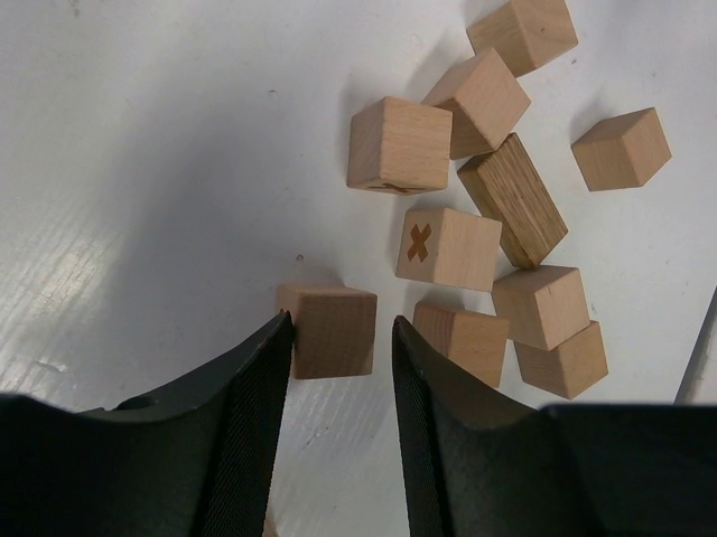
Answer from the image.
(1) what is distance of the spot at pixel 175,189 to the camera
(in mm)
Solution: 155
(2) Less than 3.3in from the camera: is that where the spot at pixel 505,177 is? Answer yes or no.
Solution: no
